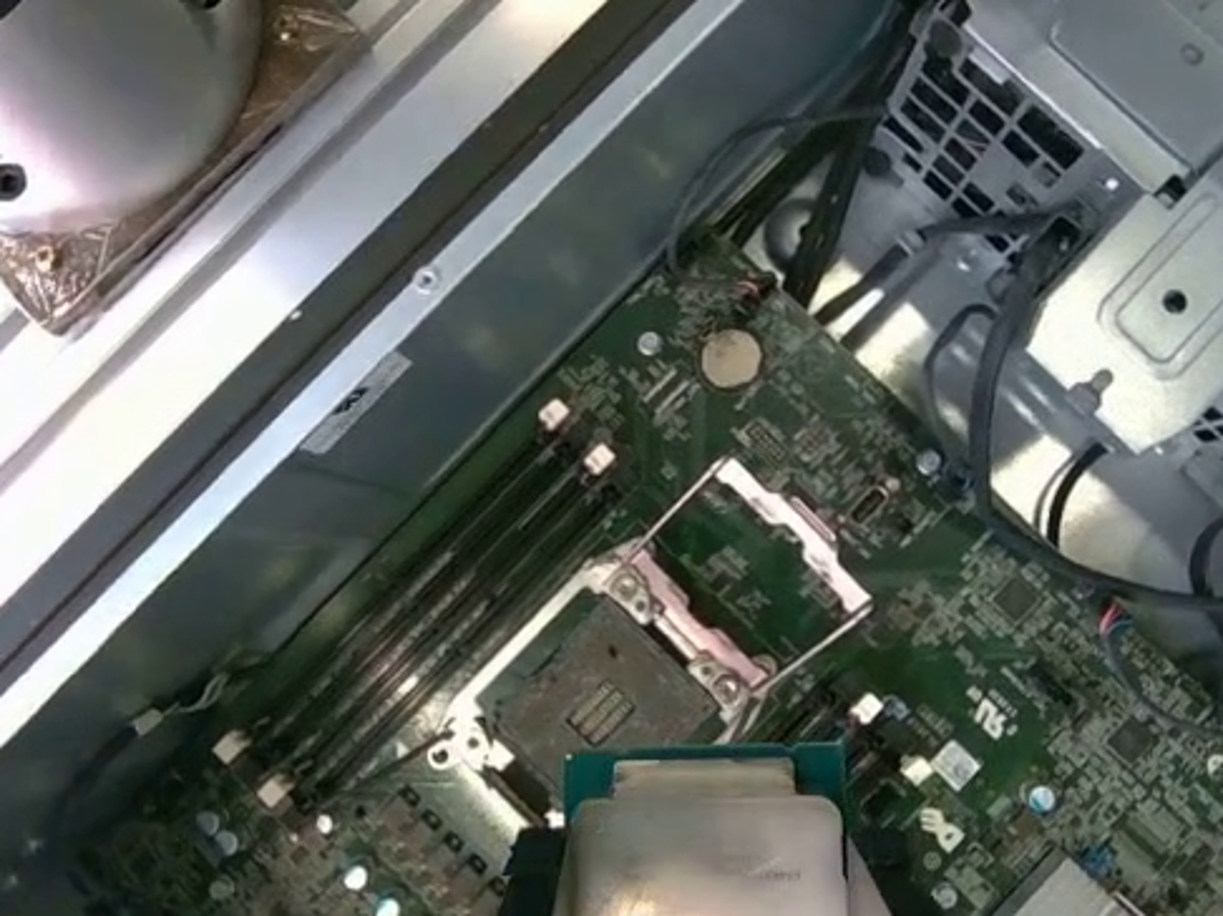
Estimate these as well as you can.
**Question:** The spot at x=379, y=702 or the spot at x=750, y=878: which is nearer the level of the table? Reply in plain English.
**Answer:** The one that's lower is the spot at x=379, y=702.

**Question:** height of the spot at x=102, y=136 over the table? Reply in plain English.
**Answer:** The spot at x=102, y=136 is 0.045 m above the table.

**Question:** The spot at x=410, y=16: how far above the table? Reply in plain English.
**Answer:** The spot at x=410, y=16 is 0.000 m above the table.

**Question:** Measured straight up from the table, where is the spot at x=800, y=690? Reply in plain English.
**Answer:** Measured up from the table, the spot at x=800, y=690 is at 0.016 m.

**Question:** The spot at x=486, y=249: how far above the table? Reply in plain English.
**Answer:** The spot at x=486, y=249 is 0.167 m above the table.

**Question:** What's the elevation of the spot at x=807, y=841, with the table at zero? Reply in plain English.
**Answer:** Relative to the table, the height of the spot at x=807, y=841 is 0.189 m.

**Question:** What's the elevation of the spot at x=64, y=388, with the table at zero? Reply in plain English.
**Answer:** The spot at x=64, y=388 is 0.000 m above the table.

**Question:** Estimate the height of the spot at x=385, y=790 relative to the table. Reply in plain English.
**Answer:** The spot at x=385, y=790 is 0.018 m above the table.

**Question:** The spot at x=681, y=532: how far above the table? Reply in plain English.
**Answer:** Relative to the table, the height of the spot at x=681, y=532 is 0.017 m.

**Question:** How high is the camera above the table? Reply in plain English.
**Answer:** The lens's height over the table is 0.348 m.

